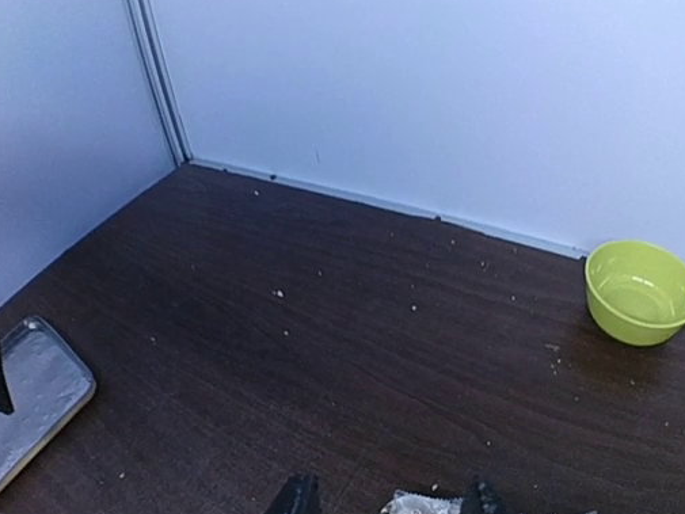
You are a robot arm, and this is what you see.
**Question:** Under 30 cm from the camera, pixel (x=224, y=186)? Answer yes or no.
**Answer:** no

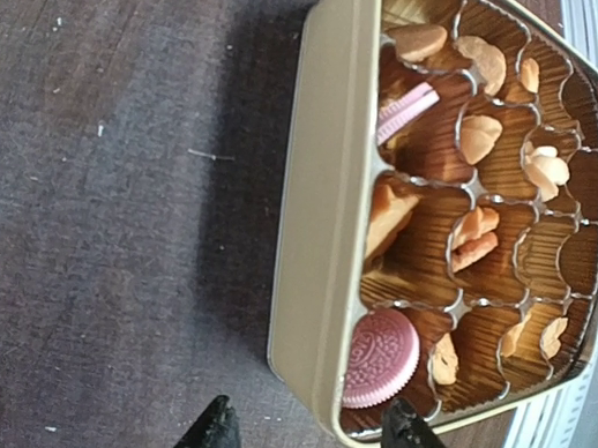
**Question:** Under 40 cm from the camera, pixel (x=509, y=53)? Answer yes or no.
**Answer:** yes

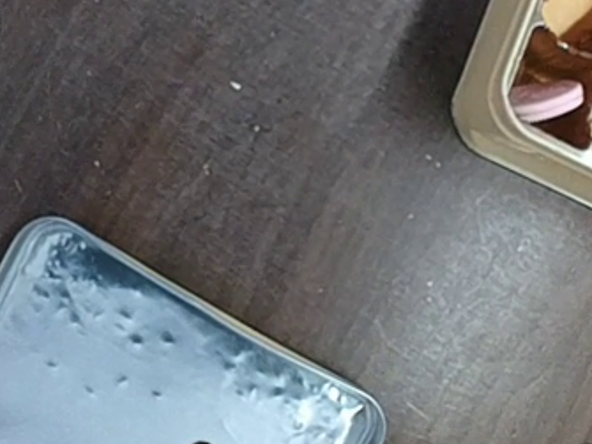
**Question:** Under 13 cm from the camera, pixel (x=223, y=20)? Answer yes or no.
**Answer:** no

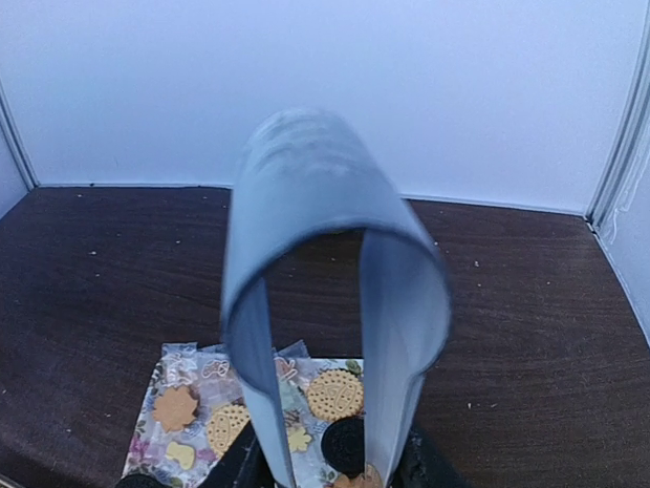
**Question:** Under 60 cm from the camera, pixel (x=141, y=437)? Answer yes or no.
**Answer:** yes

